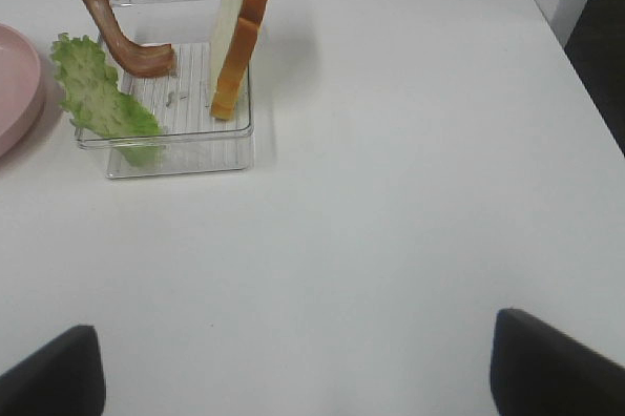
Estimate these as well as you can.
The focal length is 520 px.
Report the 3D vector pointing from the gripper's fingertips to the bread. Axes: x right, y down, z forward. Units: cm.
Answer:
-3.3, -18.5, 25.3
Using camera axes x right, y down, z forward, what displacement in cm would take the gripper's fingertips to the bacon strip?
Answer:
-13.8, -17.6, 36.8
